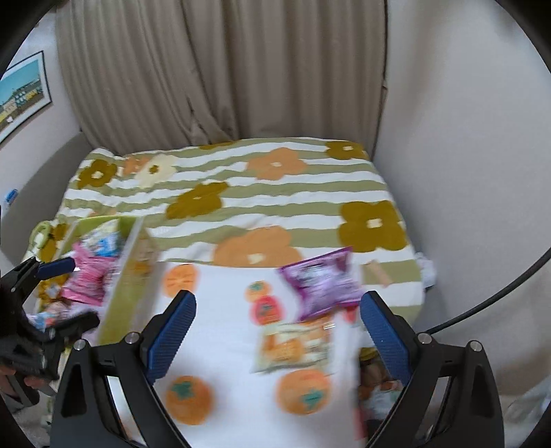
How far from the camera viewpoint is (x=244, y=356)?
12.24 inches

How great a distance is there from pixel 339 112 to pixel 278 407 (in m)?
1.410

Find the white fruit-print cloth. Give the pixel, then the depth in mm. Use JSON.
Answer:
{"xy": [223, 341], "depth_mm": 329}

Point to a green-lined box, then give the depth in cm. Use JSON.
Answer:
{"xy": [133, 275], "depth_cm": 32.6}

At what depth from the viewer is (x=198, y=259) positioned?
65.6 cm

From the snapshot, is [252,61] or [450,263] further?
[252,61]

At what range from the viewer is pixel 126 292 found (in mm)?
303

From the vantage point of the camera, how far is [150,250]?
0.398 meters

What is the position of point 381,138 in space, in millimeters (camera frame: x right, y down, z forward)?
(631, -581, 1053)

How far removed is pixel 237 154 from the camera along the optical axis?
1054 millimetres

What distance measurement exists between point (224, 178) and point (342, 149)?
0.648 meters

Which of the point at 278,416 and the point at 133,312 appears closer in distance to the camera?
the point at 278,416

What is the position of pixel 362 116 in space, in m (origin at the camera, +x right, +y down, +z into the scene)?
(0.528, -0.729, 1.065)

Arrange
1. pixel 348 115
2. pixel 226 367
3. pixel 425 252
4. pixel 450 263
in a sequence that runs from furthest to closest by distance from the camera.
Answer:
1. pixel 348 115
2. pixel 425 252
3. pixel 450 263
4. pixel 226 367

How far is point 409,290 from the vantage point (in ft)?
1.729

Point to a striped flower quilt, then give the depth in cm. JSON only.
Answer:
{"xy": [248, 193], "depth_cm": 86.5}

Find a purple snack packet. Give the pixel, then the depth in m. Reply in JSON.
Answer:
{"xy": [321, 284], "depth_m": 0.315}

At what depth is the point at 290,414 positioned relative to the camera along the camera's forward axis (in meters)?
0.242

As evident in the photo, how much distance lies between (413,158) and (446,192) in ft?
0.874

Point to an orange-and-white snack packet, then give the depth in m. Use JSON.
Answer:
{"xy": [294, 346], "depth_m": 0.273}

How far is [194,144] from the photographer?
4.067 feet

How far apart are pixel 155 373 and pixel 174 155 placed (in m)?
1.273
